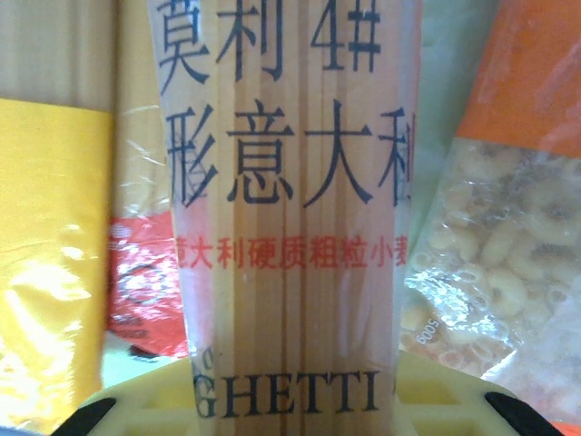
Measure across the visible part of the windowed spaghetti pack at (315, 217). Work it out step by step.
True size ≈ 4.0 cm
Edges: (172, 217), (408, 217)
Size in pixels = 408 − 172 = 236 px
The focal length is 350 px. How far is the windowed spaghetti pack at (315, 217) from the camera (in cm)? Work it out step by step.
Depth = focal length × true size ÷ size in pixels = 350 × 4.0 ÷ 236 = 5.9 cm
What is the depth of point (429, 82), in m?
0.16
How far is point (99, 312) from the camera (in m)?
0.16
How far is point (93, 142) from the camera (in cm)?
14.6
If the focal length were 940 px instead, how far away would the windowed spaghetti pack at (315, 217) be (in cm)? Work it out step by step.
Depth = focal length × true size ÷ size in pixels = 940 × 4.0 ÷ 236 = 15.9 cm
